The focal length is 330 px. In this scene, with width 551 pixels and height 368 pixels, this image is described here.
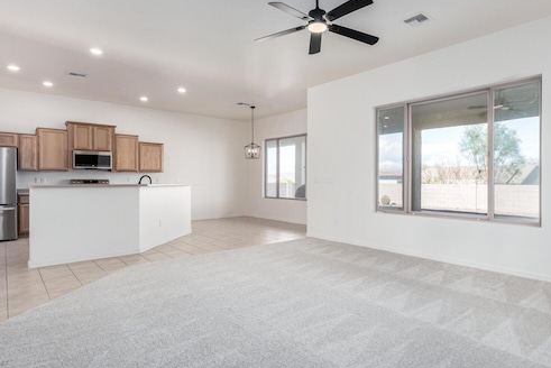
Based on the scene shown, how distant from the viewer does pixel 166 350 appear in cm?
239

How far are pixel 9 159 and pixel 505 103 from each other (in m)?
8.72

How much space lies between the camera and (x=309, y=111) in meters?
6.86

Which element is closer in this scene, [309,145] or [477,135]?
[477,135]

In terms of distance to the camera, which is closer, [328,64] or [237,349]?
[237,349]

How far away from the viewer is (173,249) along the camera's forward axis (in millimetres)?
5792

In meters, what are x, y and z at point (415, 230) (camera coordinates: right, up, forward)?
(2.22, -0.73, 4.94)

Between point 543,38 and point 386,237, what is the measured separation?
3446mm

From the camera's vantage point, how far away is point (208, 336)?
258 centimetres

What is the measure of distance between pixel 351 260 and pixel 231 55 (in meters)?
3.58

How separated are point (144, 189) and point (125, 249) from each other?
3.38 feet

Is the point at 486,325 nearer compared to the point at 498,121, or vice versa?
the point at 486,325

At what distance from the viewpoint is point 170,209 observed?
672cm

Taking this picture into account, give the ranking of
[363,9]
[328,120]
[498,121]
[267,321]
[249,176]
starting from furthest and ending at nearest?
1. [249,176]
2. [328,120]
3. [498,121]
4. [363,9]
5. [267,321]

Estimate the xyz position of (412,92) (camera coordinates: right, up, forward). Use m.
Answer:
(2.19, 1.46, 4.97)

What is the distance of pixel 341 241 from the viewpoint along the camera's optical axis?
6127mm

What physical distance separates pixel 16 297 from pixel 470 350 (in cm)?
424

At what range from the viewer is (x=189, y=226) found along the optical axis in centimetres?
758

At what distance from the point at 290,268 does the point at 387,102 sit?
3184 millimetres

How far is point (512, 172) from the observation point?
403cm

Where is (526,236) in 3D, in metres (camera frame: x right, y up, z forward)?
(3.10, -0.64, 3.74)

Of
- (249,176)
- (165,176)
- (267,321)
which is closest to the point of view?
(267,321)

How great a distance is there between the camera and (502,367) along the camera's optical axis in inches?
78.1
